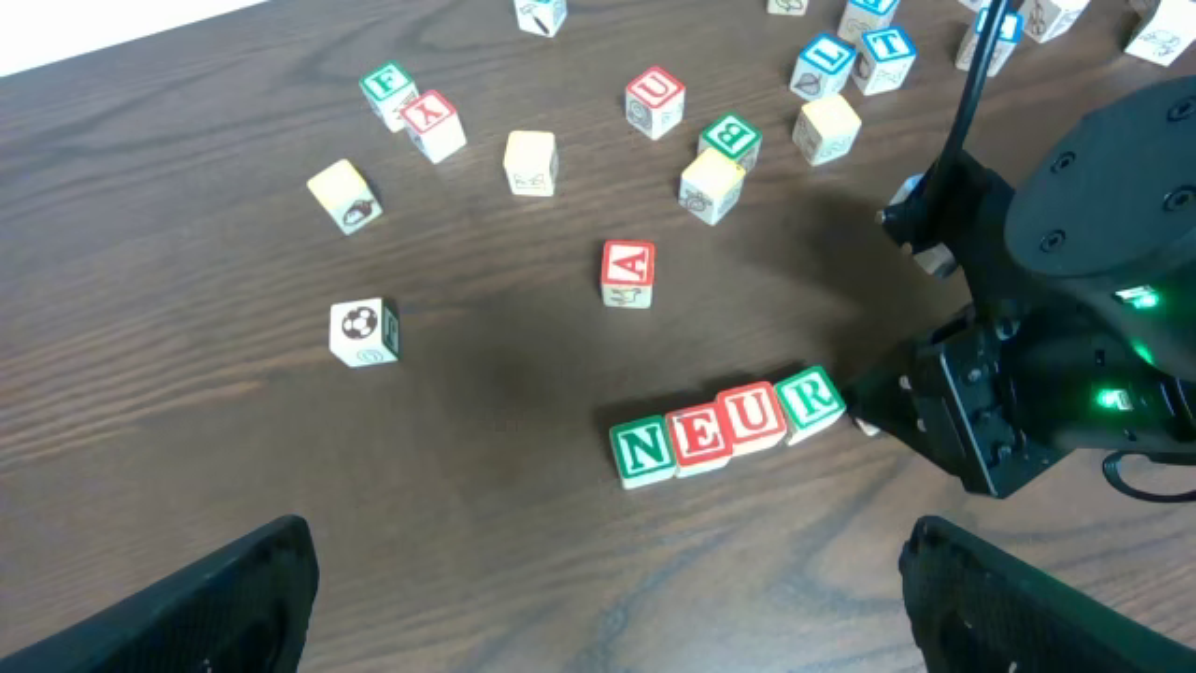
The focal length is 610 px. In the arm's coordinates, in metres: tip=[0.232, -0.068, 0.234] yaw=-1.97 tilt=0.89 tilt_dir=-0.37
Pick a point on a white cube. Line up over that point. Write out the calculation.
White cube: pixel (825, 58)
Where the gripper would land: (615, 596)
Error right in the picture ≈ 0.146 m
Error up in the picture ≈ 0.339 m
Picture right, in the arm's axes = (cos(yaw), sin(yaw)) = (cos(-1.97), sin(-1.97)) = (-0.389, -0.921)
Picture up, in the arm's axes = (-sin(yaw), cos(yaw)) = (0.921, -0.389)
Move = error right * picture right + error up * picture up = 0.146 * (-0.389, -0.921) + 0.339 * (0.921, -0.389) = (0.255, -0.266) m
Goal = tip + move = (0.232, -0.068) + (0.255, -0.266) = (0.487, -0.334) m
Length of the move = sqrt(0.255^2 + (-0.266)^2) = 0.368 m
Already lined up (within 0.02 m)? 0.368 >= 0.02, so no
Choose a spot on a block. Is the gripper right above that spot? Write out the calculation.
Block: pixel (654, 96)
Where the gripper would land: (615, 596)
Error right in the picture ≈ 0.027 m
Error up in the picture ≈ 0.308 m
Picture right, in the arm's axes = (cos(yaw), sin(yaw)) = (cos(-1.97), sin(-1.97)) = (-0.389, -0.921)
Picture up, in the arm's axes = (-sin(yaw), cos(yaw)) = (0.921, -0.389)
Move = error right * picture right + error up * picture up = 0.027 * (-0.389, -0.921) + 0.308 * (0.921, -0.389) = (0.273, -0.145) m
Goal = tip + move = (0.232, -0.068) + (0.273, -0.145) = (0.505, -0.213) m
Length of the move = sqrt(0.273^2 + (-0.145)^2) = 0.309 m
Lined up (within 0.02 m)? 0.309 >= 0.02, so no
